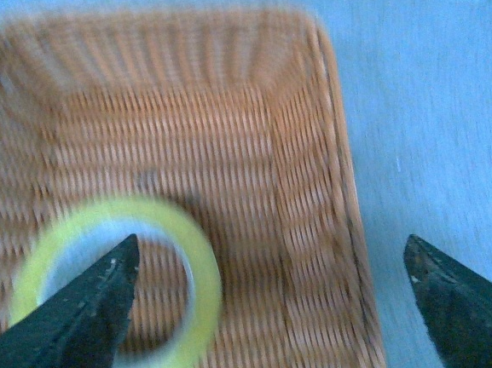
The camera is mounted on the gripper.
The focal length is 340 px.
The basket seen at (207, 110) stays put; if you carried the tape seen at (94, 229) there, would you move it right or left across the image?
right

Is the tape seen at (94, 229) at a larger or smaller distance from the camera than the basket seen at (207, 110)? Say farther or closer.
closer

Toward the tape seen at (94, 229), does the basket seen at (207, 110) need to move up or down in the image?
down

